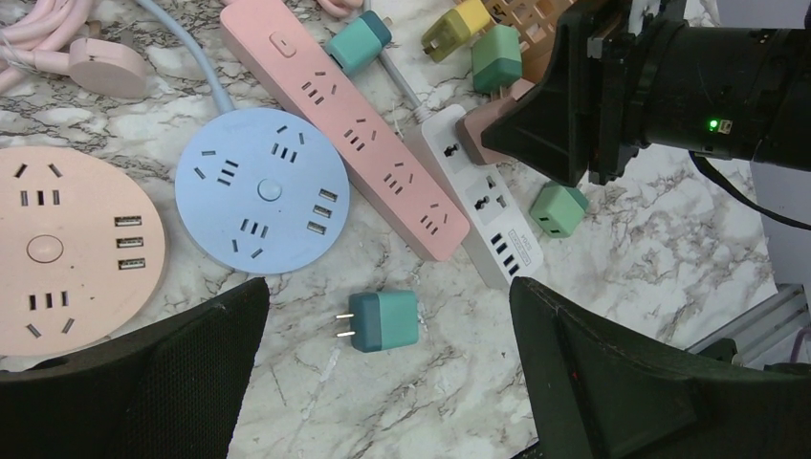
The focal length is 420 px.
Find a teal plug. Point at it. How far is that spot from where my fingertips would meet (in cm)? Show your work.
Where the fingertips would meet: at (389, 286), depth: about 14.9 cm
Teal plug: at (353, 48), depth: about 28.8 cm
Ahead = object depth - fingertip depth = 28.8 - 14.9 = 13.9 cm
Right of the fingertips: about -3.2 cm
Down from the fingertips: about -14.9 cm
Distance = sqrt(ahead^2 + right^2 + down^2) = sqrt(13.9^2 + (-3.2)^2 + (-14.9)^2) = 20.6 cm
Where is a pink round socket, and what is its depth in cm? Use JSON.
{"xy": [82, 236], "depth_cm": 21.9}
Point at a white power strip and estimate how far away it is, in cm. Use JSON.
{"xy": [502, 246], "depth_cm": 34.6}
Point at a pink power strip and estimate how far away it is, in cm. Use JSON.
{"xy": [269, 40], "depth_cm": 27.3}
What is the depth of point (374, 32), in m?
0.29
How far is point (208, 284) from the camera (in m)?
0.27
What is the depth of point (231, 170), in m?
0.26
